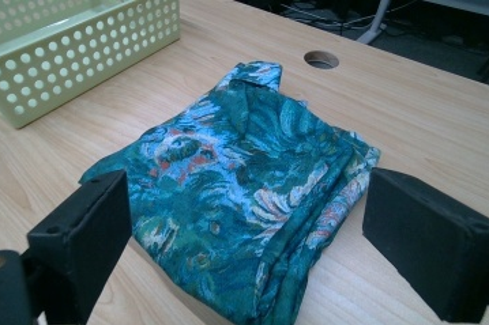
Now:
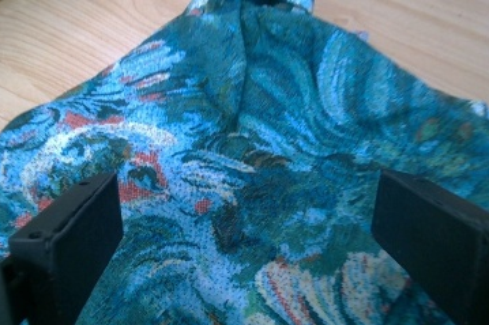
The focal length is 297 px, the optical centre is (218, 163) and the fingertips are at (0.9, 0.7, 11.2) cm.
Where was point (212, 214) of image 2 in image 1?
[235, 169]
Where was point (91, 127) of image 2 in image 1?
[182, 134]
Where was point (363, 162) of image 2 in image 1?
[298, 152]
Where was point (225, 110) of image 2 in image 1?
[239, 131]
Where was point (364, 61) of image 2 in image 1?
[299, 112]
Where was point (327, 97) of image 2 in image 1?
[284, 126]
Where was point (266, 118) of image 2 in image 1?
[257, 136]
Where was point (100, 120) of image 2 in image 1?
[184, 132]
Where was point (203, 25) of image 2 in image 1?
[228, 94]
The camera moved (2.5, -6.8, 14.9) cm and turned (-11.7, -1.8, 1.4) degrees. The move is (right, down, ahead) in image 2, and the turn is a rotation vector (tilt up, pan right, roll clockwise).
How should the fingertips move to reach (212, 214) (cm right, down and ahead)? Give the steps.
In image 1: (235, 169)
Lens distortion: small
With the camera's turn undone = (235, 169) rotated by (11.7, 1.8, -1.4) degrees = (244, 107)
Disparity in y = 107 − 214 = -107 px
Pixels from centre = 107 − 163 = -56 px
Depth = (focal length × move down − pixels from centre × move ahead) ÷ disparity = (297 × (-6.8) − (-56) × 14.9) ÷ (-107) = (-2019.6 − (-834.4)) ÷ (-107) = -1185.2 ÷ (-107) = 11.1 cm
Right of the camera = (x − centre x) × depth ÷ focal length = (212 − 218) × 11.1 ÷ 297 = -0.2 cm
Down from the camera = (y − centre y) × depth ÷ focal length = (214 − 163) × 11.1 ÷ 297 = 1.9 cm
From the fingertips = (right, down, depth) − fingertips = (-0.2, 1.9, 11.1) − (0.9, 0.7, 11.2) = (-1.1, 1.2, -0.1) cm
Between the fingers? maybe
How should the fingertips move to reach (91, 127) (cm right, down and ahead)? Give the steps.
In image 1: (182, 134)
Lens distortion: small
With the camera's turn undone = (182, 134) rotated by (11.7, 1.8, -1.4) degrees = (189, 72)
Disparity in x = 189 − 91 = 98 px
Pixels from centre = 189 − 218 = -29 px
Depth = (focal length × move right − pixels from centre × move ahead) ÷ disparity = (297 × 2.5 − (-29) × 14.9) ÷ 98 = (742.5 − (-432.1)) ÷ 98 = 1174.6 ÷ 98 = 12.0 cm
Right of the camera = (x − centre x) × depth ÷ focal length = (91 − 218) × 12.0 ÷ 297 = -5.1 cm
Down from the camera = (y − centre y) × depth ÷ focal length = (127 − 163) × 12.0 ÷ 297 = -1.5 cm
From the fingertips = (right, down, depth) − fingertips = (-5.1, -1.5, 12.0) − (0.9, 0.7, 11.2) = (-6.0, -2.2, 0.8) cm
Between the fingers? no
